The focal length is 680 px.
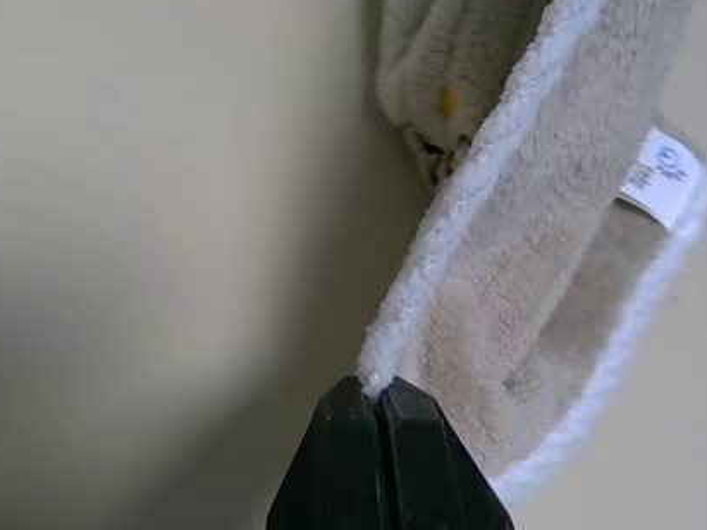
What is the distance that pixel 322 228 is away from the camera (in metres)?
0.198

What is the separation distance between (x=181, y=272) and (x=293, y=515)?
0.352ft

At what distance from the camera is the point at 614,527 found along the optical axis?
198 mm

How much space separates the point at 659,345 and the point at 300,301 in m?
0.123

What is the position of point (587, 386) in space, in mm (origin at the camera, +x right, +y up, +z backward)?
(59, -31, -174)

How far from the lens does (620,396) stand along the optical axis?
215mm

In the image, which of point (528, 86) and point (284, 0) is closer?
point (528, 86)

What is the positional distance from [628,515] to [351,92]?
0.154m

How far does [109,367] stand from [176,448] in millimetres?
26

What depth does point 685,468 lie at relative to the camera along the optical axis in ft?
0.706

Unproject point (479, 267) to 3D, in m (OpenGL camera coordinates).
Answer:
(0.030, -0.001, -0.165)

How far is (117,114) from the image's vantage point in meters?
0.189

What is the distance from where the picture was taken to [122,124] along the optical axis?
0.188m

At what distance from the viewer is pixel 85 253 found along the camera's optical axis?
0.559ft

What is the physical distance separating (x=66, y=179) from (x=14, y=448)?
7.0 centimetres

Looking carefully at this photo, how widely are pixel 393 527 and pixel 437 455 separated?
1.5cm

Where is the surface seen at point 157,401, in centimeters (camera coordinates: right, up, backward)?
(-4.8, -3.4, -16.3)

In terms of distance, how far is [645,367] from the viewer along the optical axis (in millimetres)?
223

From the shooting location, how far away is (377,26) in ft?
0.769

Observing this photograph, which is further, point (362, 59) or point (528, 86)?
point (362, 59)

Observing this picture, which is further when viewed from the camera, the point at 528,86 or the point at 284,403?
the point at 284,403
